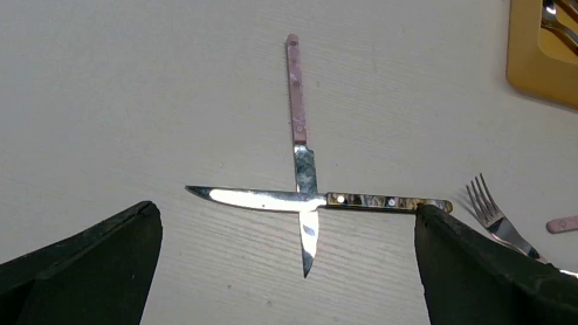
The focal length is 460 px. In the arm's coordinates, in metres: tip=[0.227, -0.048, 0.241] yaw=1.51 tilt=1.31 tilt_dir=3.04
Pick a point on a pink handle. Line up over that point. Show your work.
Pink handle: at (294, 55)
Going straight down, the gripper lands at: (243, 304)
Gap right in the image ≈ 0.034 m
Gap up in the image ≈ 0.234 m
Image right, in the arm's axes = (cos(yaw), sin(yaw)) = (cos(1.51), sin(1.51)) = (0.061, 0.998)
Image up, in the arm's axes = (-sin(yaw), cos(yaw)) = (-0.998, 0.061)
Move = gap right × image right + gap up × image up = 0.034 × (0.061, 0.998) + 0.234 × (-0.998, 0.061) = (-0.231, 0.048) m
New position = tip + move = (0.227, -0.048) + (-0.231, 0.048) = (-0.004, 0.000) m
Distance to move = √((-0.231)² + 0.048²) = 0.236 m
Lined up to begin with (within 0.02 m)? 0.236 ≥ 0.02, so no
